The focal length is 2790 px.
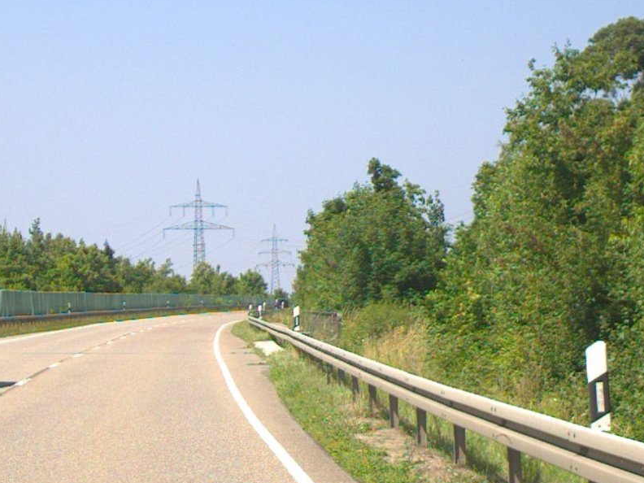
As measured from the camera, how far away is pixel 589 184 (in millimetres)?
47713

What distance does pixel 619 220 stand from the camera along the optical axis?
42220 millimetres

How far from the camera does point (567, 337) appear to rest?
44332 mm

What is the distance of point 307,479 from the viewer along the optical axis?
75.1 feet

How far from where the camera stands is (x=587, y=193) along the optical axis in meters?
47.7

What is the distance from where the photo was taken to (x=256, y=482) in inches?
877
